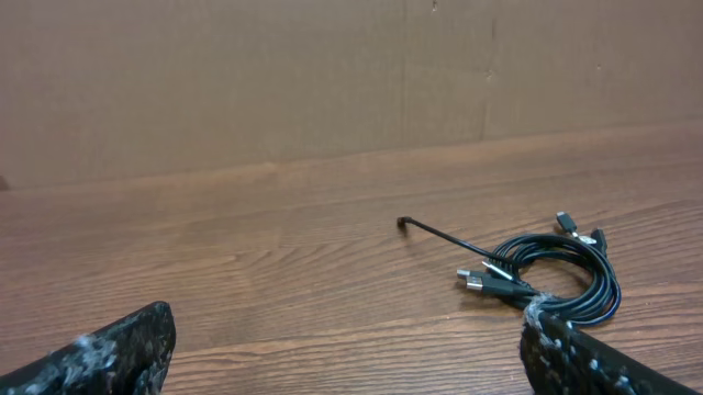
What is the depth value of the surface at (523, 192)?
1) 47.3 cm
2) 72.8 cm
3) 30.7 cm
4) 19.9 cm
1
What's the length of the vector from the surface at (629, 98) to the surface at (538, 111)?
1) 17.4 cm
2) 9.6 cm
1
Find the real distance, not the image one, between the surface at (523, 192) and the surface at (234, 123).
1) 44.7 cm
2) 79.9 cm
1
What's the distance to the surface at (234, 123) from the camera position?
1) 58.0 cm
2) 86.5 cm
1
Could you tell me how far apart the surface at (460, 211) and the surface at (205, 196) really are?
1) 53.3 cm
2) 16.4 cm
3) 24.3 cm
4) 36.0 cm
4
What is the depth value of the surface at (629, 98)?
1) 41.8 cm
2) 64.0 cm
2
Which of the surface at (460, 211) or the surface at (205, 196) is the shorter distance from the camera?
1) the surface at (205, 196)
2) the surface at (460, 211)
2
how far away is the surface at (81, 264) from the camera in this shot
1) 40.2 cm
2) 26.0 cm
1
